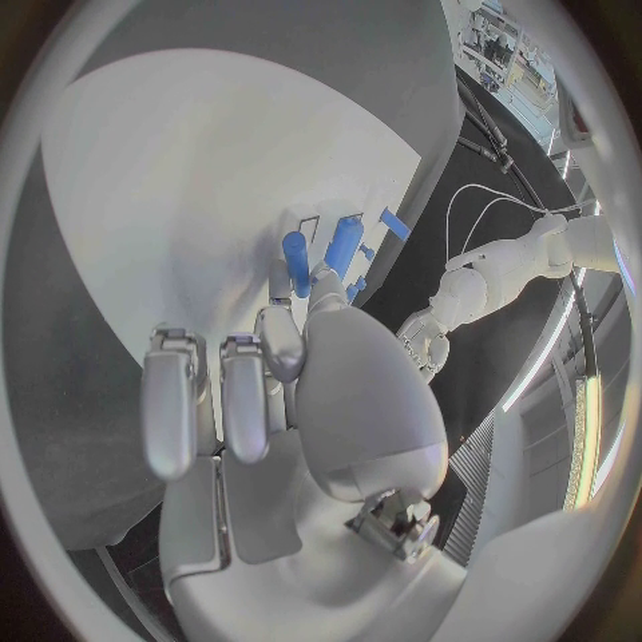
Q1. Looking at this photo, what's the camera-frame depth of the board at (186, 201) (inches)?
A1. 2.3

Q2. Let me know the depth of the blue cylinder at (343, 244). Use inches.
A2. 5.3

